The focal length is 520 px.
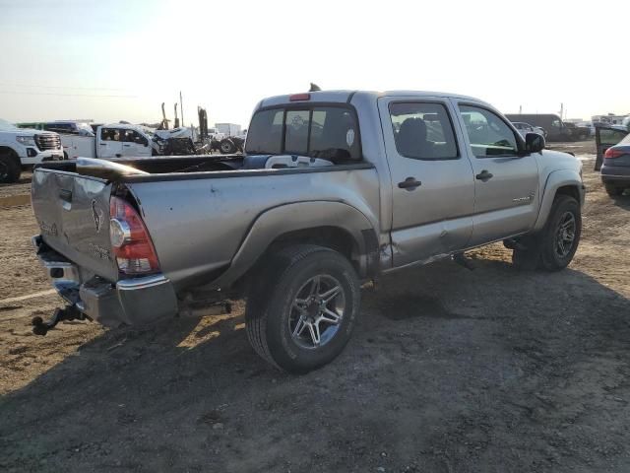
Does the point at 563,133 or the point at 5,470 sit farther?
the point at 563,133

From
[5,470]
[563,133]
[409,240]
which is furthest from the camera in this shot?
[563,133]

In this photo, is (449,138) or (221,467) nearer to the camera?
(221,467)

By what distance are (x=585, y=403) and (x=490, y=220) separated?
207cm

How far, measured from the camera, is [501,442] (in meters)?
2.80

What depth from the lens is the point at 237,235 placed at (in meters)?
3.12

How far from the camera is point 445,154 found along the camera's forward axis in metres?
4.46

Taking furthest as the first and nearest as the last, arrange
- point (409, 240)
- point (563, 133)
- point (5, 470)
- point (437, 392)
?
point (563, 133) > point (409, 240) > point (437, 392) > point (5, 470)

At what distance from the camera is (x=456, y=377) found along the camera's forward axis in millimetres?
3502

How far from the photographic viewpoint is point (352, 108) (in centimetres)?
401

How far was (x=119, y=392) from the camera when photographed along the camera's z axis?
3.37 m

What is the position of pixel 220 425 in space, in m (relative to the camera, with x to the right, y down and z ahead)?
(-0.55, 1.09, 3.00)

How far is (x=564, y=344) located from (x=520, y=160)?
6.41ft

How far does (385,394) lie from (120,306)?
5.59ft

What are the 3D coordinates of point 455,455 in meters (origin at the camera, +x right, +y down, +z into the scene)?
(0.73, 1.14, 2.70)

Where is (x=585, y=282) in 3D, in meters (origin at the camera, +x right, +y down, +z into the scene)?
(2.85, 0.48, 5.45)

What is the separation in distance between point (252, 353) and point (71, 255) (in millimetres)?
1460

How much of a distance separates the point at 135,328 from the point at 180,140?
19.9 meters

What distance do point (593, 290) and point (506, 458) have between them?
3.16 metres

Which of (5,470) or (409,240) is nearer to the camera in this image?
(5,470)

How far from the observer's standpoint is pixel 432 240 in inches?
171

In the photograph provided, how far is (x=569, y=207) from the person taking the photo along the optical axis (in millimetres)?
5785

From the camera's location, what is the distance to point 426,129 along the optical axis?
436 centimetres
